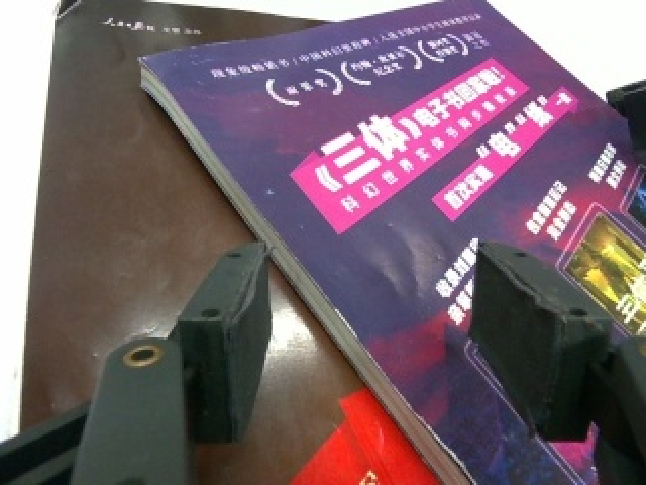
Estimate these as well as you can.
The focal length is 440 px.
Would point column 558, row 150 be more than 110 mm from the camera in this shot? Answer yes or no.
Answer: yes
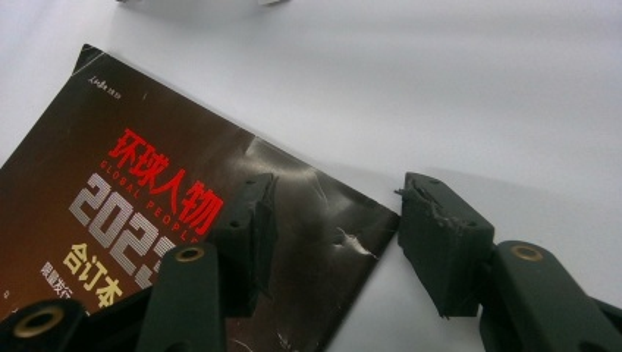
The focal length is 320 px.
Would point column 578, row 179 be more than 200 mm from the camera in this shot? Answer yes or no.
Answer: no
